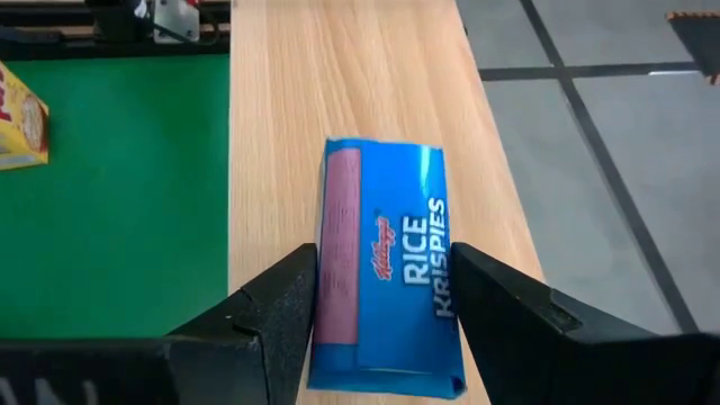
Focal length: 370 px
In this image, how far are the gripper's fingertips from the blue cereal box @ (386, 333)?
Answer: 0.023 metres
